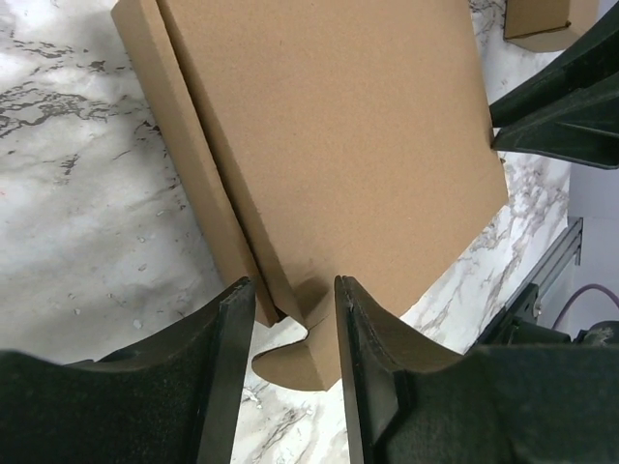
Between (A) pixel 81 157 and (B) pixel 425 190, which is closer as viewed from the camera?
(A) pixel 81 157

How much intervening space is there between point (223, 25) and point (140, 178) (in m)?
0.065

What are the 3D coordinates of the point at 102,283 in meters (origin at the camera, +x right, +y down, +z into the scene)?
(-0.081, 0.018, 0.144)

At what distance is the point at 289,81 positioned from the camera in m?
0.143

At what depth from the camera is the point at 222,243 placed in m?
0.155

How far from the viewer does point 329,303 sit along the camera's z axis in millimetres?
161

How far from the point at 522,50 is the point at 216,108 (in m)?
0.381

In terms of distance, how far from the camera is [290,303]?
153mm

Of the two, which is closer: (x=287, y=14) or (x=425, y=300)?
(x=287, y=14)

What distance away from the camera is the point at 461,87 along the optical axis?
0.222m

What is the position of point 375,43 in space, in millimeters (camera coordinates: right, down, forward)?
(29, -89, 172)

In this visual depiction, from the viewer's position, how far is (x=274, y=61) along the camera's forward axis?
0.139m

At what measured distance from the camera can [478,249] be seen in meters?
0.381

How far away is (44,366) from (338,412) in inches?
10.02

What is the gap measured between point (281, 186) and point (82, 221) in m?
0.073

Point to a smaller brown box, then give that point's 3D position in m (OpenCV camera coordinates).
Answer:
(546, 21), at (0.198, -0.183, 0.318)

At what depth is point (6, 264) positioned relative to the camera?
0.123 metres

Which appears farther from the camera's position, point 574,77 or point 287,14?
point 574,77
